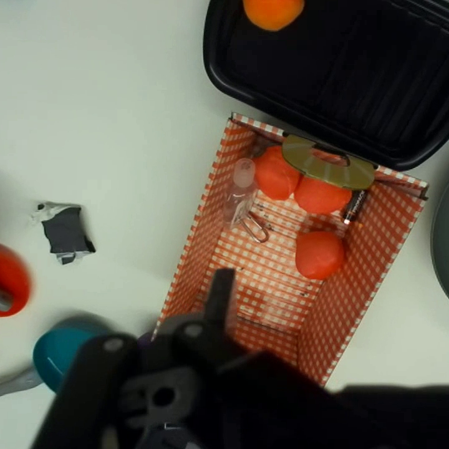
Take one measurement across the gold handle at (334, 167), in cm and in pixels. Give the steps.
True size ≈ 7.7 cm
Endpoints: (282, 148), (373, 181)
Size in pixels = sqrt((373 - 282)^2 + (181 - 148)^2) = 97 px
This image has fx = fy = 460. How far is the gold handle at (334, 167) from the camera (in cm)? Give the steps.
Distance from the camera = focal length * true size / size in pixels = 460 * 7.7 / 97 = 36.5 cm
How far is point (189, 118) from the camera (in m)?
0.481
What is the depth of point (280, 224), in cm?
50.7
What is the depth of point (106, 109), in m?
0.485
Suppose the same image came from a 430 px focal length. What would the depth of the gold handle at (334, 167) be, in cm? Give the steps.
Distance from the camera = focal length * true size / size in pixels = 430 * 7.7 / 97 = 34.1 cm
